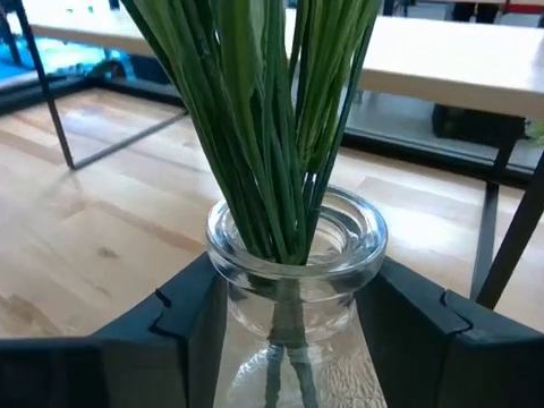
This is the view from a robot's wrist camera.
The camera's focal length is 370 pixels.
For point (529, 227) versus point (249, 254), closer to the camera is point (249, 254).
In camera coordinates, point (197, 49) has a depth of 6.6 cm.
The camera is separated from point (292, 211) by 8.1 cm.
In the comparison between point (382, 162) and point (81, 257), the closer to the camera is point (81, 257).
As the crow flies, point (136, 313) to point (292, 211) is 3.8 cm.
Point (136, 313) is at a depth of 6.5 cm.
